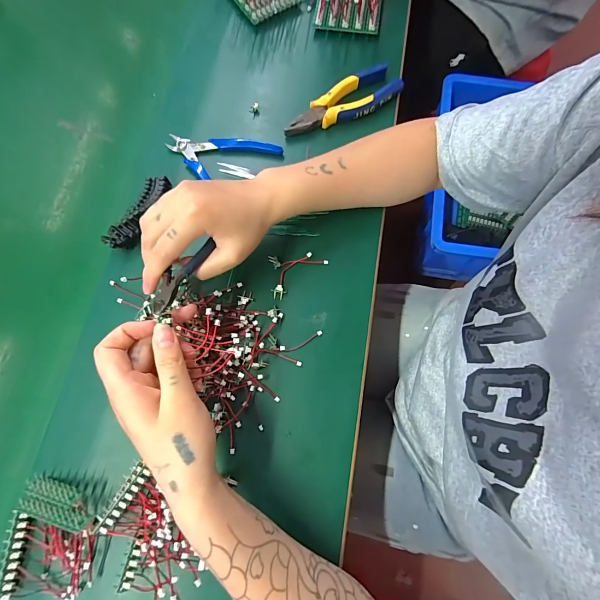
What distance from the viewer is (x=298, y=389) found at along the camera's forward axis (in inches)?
13.10

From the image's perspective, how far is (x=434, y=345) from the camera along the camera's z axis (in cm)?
44.2

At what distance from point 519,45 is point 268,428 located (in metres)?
0.868

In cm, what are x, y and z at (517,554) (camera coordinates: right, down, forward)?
(15.5, 18.1, 23.8)

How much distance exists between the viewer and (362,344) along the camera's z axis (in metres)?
0.345

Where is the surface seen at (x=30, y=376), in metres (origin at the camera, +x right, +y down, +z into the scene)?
(-0.282, 0.080, 0.350)

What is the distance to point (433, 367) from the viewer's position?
42.3cm

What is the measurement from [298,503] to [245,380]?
0.119 meters

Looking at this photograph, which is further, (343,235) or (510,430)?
(343,235)

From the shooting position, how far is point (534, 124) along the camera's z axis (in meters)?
0.252

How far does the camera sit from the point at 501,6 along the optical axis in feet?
2.057

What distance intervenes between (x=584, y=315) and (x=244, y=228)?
0.814 ft

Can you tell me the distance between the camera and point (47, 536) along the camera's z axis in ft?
0.954

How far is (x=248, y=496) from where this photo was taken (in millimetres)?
305

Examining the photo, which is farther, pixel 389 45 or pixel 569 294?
pixel 389 45

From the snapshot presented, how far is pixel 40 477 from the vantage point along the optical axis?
0.310 m

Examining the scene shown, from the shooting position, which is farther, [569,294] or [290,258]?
[290,258]

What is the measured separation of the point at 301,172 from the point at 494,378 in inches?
10.00

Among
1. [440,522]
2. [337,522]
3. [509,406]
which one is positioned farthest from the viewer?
[440,522]

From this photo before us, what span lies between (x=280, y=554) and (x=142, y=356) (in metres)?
0.178

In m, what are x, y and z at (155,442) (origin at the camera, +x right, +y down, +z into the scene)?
(-0.096, 0.094, 0.222)

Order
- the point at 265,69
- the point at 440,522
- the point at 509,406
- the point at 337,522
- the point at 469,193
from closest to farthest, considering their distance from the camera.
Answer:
the point at 509,406, the point at 337,522, the point at 469,193, the point at 440,522, the point at 265,69

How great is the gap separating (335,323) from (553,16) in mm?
757
